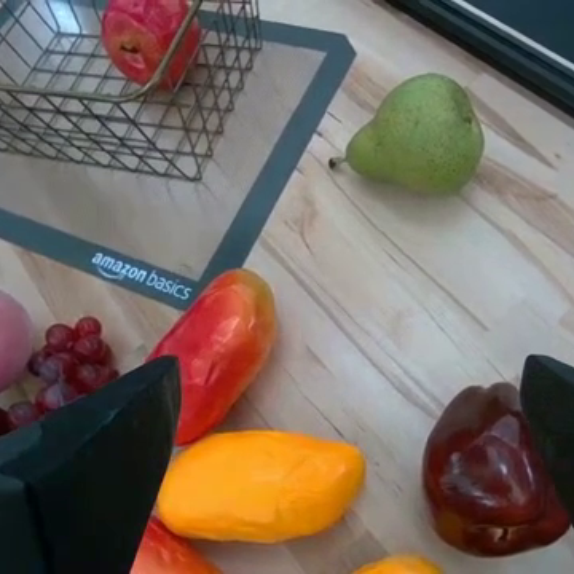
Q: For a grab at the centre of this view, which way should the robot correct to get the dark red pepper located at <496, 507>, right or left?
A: Right.
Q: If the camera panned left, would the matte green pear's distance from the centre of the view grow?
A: Yes.
